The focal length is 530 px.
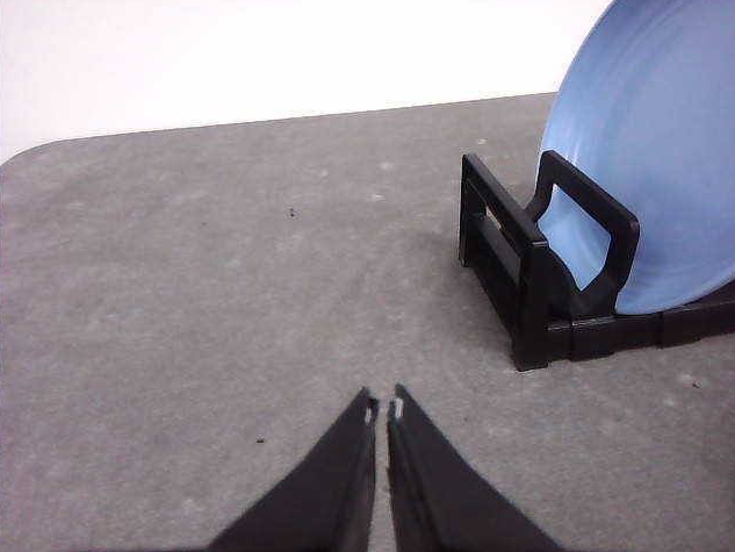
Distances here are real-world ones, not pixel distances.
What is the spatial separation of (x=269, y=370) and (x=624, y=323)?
19.5cm

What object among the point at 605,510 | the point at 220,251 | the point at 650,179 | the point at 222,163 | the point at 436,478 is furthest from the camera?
the point at 222,163

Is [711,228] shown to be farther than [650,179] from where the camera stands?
No

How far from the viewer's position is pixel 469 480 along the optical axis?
83mm

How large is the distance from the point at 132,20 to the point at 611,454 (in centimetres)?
66.9

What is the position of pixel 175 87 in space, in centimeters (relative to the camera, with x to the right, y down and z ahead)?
(-24.0, -23.6, 67.2)

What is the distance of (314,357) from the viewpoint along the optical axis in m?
0.31

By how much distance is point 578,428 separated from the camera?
24.9cm

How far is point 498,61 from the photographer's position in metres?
0.68

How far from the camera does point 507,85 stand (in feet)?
2.28

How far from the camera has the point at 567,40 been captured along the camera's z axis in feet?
2.20

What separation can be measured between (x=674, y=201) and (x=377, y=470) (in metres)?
0.26

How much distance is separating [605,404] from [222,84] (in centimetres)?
59.5

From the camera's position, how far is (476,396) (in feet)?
0.89

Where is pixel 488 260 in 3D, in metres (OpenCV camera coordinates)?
(0.077, -0.010, 0.335)

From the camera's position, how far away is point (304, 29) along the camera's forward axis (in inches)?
25.36

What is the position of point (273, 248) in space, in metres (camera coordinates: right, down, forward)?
(-0.074, -0.022, 0.415)

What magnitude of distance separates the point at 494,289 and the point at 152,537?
22.2cm

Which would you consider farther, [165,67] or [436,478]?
[165,67]

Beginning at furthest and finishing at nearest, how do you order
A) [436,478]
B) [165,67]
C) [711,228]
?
[165,67] > [711,228] > [436,478]

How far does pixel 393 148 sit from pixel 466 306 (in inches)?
11.54

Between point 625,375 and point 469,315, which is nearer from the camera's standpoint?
point 625,375

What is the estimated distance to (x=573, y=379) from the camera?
0.903 feet
